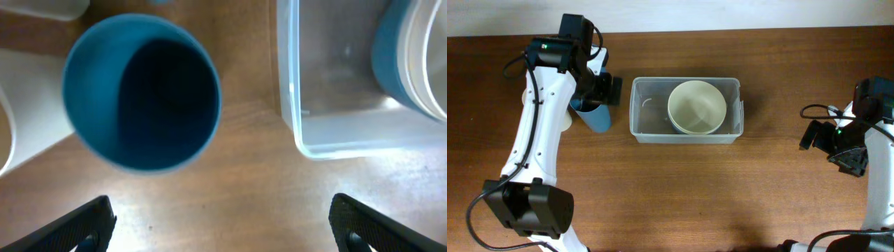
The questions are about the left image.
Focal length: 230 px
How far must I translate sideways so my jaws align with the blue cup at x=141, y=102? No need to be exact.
3 inches left.
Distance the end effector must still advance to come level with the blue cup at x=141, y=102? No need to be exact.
6 inches.
